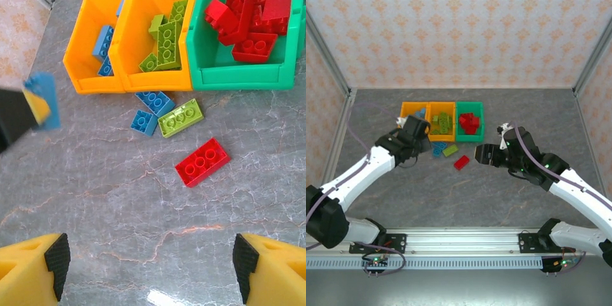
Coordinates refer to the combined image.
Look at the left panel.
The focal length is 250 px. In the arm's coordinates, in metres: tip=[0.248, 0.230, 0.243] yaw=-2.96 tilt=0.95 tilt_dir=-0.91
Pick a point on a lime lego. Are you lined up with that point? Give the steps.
Lime lego: pixel (180, 117)
Where the gripper would land if lowered straight down: (262, 241)
Gap right in the image ≈ -0.084 m
Gap up in the image ≈ 0.171 m
Image right, in the arm's axes = (cos(yaw), sin(yaw)) = (cos(-2.96), sin(-2.96)) = (-0.984, -0.181)
Image up, in the arm's axes = (-sin(yaw), cos(yaw)) = (0.181, -0.984)
Move = gap right × image right + gap up × image up = -0.084 × (-0.984, -0.181) + 0.171 × (0.181, -0.984) = (0.114, -0.153) m
Goal = tip + move = (0.248, 0.230) + (0.114, -0.153) = (0.362, 0.077) m
Length of the move = √(0.114² + (-0.153)²) = 0.191 m
Lined up (within 0.02 m)? 0.191 ≥ 0.02, so no
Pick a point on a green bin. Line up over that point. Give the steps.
Green bin: pixel (243, 76)
Where the gripper would land if lowered straight down: (262, 241)
Gap right in the image ≈ 0.013 m (as if seen from straight overhead; perspective puts the point's pixel left of the landing spot)
Gap up in the image ≈ 0.185 m
Image right, in the arm's axes = (cos(yaw), sin(yaw)) = (cos(-2.96), sin(-2.96)) = (-0.984, -0.181)
Image up, in the arm's axes = (-sin(yaw), cos(yaw)) = (0.181, -0.984)
Move = gap right × image right + gap up × image up = 0.013 × (-0.984, -0.181) + 0.185 × (0.181, -0.984) = (0.021, -0.184) m
Goal = tip + move = (0.248, 0.230) + (0.021, -0.184) = (0.269, 0.046) m
Length of the move = √(0.021² + (-0.184)²) = 0.185 m
Lined up already (within 0.02 m)? 0.185 ≥ 0.02, so no
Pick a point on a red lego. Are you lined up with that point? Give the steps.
Red lego: pixel (201, 162)
Where the gripper would land if lowered straight down: (262, 241)
Gap right in the image ≈ -0.056 m
Gap up in the image ≈ 0.097 m
Image right, in the arm's axes = (cos(yaw), sin(yaw)) = (cos(-2.96), sin(-2.96)) = (-0.984, -0.181)
Image up, in the arm's axes = (-sin(yaw), cos(yaw)) = (0.181, -0.984)
Move = gap right × image right + gap up × image up = -0.056 × (-0.984, -0.181) + 0.097 × (0.181, -0.984) = (0.073, -0.085) m
Goal = tip + move = (0.248, 0.230) + (0.073, -0.085) = (0.321, 0.145) m
Length of the move = √(0.073² + (-0.085)²) = 0.112 m
Lined up (within 0.02 m)? 0.112 ≥ 0.02, so no
